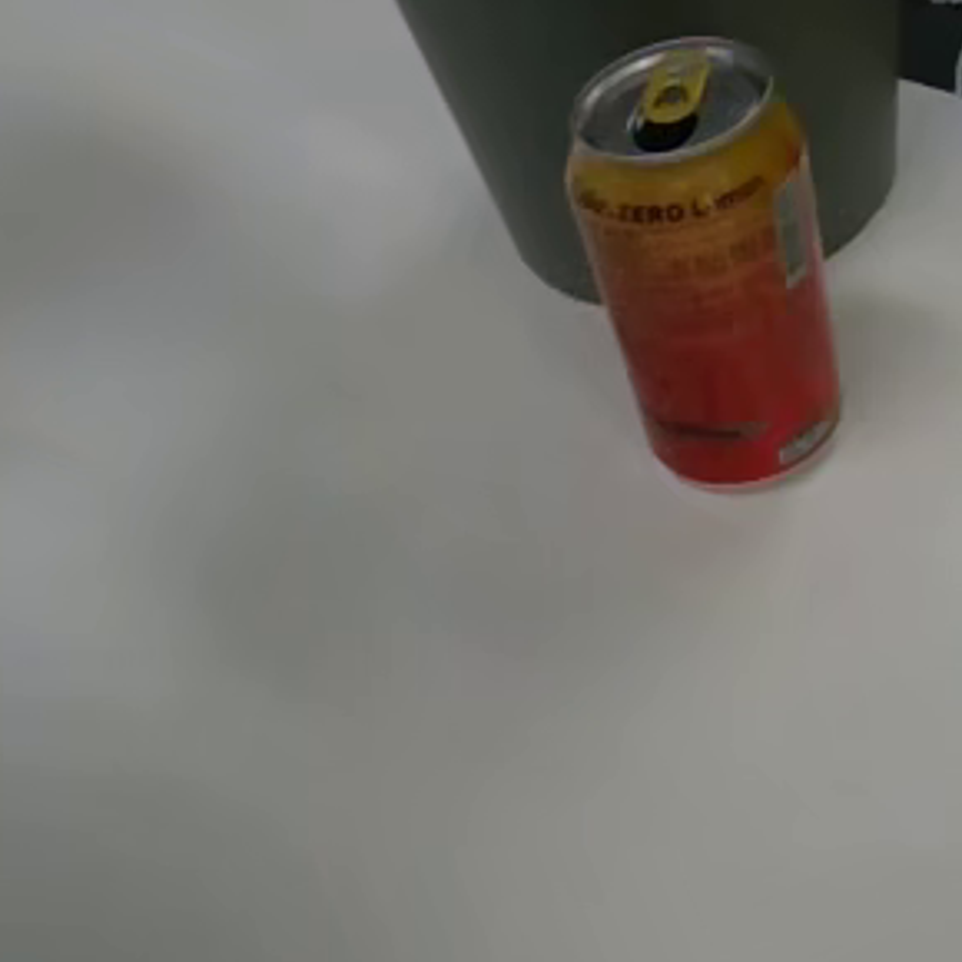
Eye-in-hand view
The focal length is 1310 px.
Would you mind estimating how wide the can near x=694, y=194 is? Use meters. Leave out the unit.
0.063
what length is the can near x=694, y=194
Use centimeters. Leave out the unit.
12.7
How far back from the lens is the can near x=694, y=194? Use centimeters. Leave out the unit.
33.2
